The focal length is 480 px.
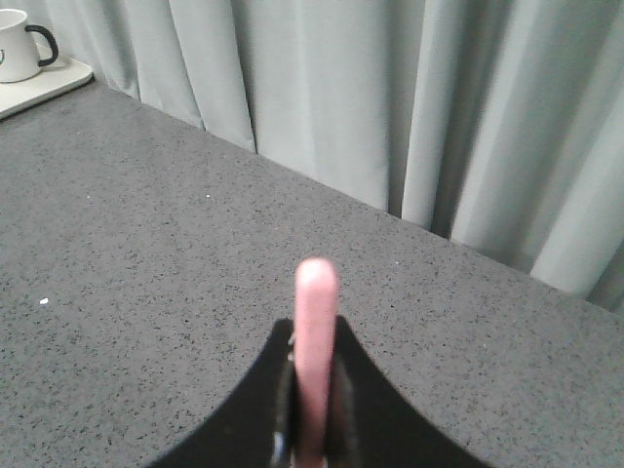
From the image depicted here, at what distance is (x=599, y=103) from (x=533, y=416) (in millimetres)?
251

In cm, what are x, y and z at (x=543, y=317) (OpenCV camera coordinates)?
(21.0, 8.5, 43.3)

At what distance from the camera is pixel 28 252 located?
497 mm

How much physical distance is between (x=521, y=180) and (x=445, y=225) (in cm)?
10.8

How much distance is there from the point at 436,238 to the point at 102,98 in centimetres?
54.3

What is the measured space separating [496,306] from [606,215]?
0.390 ft

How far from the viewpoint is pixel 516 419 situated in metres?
0.363

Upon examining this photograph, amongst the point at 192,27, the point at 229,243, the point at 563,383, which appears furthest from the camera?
the point at 192,27

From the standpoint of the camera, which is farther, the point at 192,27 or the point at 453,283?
the point at 192,27

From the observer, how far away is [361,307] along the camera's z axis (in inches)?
17.39

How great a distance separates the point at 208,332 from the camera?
42.2 cm

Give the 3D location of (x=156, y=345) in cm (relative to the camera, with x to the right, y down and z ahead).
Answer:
(-13.0, 10.5, 41.3)

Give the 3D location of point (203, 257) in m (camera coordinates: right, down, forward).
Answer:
(-0.107, 0.036, 0.489)

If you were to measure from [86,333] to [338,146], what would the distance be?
12.08 inches

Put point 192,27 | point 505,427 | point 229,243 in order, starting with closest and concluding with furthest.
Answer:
point 505,427 → point 229,243 → point 192,27

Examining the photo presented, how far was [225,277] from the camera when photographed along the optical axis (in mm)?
470

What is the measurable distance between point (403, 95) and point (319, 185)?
0.155 metres

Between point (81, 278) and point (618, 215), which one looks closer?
point (618, 215)

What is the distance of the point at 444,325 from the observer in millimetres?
427

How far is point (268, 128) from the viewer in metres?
0.599

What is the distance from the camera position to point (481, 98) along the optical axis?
0.445m

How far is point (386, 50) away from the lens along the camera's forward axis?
439mm

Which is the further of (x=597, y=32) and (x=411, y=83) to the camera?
(x=411, y=83)
